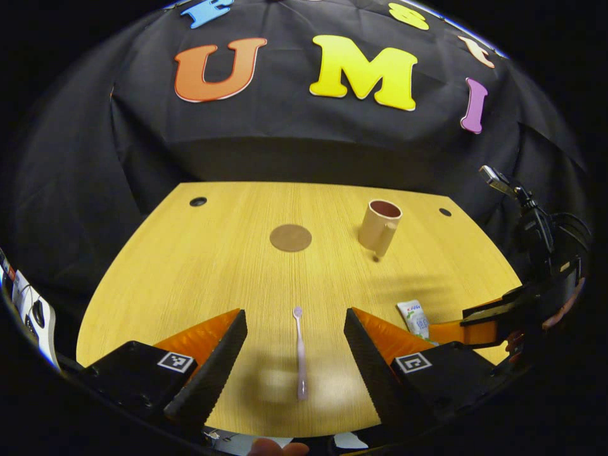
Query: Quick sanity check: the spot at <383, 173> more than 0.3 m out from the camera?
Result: yes
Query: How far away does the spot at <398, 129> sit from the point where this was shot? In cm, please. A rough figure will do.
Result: Close to 57 cm.
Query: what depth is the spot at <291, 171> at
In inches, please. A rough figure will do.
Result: Approximately 27 in.
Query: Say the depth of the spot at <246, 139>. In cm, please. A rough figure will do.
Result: Around 58 cm.
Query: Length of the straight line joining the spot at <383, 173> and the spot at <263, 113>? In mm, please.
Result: I'd say 485 mm.
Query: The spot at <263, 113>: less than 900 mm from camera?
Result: yes
